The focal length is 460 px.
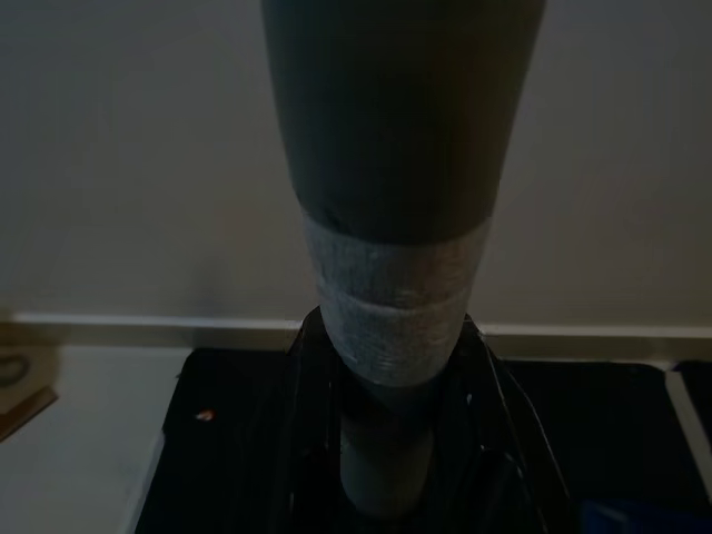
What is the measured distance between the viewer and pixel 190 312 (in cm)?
82.8

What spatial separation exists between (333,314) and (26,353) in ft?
3.370

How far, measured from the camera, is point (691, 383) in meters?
0.810

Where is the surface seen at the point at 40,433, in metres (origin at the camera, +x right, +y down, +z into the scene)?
(-0.551, 0.290, 0.781)

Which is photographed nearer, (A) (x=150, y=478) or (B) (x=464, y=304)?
(B) (x=464, y=304)

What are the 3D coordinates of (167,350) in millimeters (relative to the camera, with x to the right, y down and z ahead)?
(-373, 165, 880)

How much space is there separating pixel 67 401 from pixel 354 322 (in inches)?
37.31

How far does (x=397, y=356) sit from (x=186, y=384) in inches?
33.97

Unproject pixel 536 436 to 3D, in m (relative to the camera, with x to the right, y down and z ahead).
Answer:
(0.025, 0.024, 0.064)

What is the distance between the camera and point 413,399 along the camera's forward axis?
0.072 metres

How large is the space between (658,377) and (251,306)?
0.752 meters

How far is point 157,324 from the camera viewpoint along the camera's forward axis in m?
0.843

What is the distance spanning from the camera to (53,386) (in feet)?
2.716

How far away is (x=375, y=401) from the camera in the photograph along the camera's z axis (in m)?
0.073

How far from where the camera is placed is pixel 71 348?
0.877 metres

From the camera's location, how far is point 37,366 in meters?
0.846

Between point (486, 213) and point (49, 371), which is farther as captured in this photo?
point (49, 371)

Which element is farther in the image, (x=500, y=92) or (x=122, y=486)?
(x=122, y=486)

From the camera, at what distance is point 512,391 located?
0.229 ft

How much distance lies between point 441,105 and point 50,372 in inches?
39.60

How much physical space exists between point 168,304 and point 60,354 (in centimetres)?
25.8
